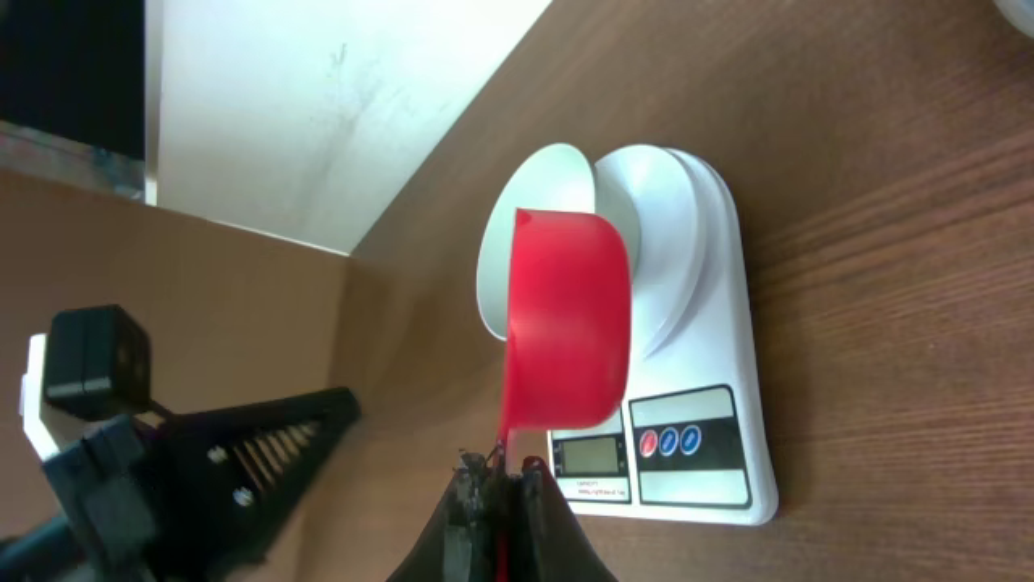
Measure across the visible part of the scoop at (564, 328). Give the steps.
Actual span: about 2.5 cm
Opposite edges: (508, 325), (629, 333)
Apparent span = sqrt((629 - 508)^2 + (333 - 325)^2) = 121 px
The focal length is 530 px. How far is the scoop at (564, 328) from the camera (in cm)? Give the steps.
Distance = focal length * actual span / apparent span = 530 * 2.5 / 121 = 11.0 cm
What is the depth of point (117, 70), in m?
0.80
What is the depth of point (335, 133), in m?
0.77
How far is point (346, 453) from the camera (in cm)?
79.0
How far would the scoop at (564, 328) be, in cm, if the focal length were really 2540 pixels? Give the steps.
Distance = focal length * actual span / apparent span = 2540 * 2.5 / 121 = 52.5 cm
